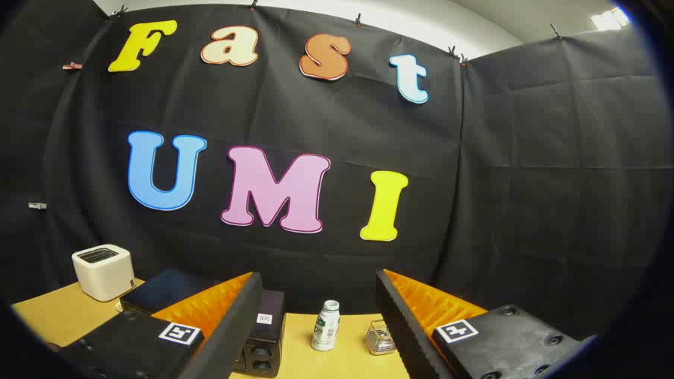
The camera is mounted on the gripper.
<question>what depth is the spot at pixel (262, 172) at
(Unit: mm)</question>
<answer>786 mm</answer>
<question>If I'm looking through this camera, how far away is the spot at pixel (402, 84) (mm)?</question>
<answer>913 mm</answer>
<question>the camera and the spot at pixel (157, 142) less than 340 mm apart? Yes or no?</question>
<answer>no</answer>
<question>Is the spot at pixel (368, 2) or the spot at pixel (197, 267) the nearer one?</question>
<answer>the spot at pixel (197, 267)</answer>
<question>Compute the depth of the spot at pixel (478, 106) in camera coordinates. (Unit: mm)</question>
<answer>956 mm</answer>
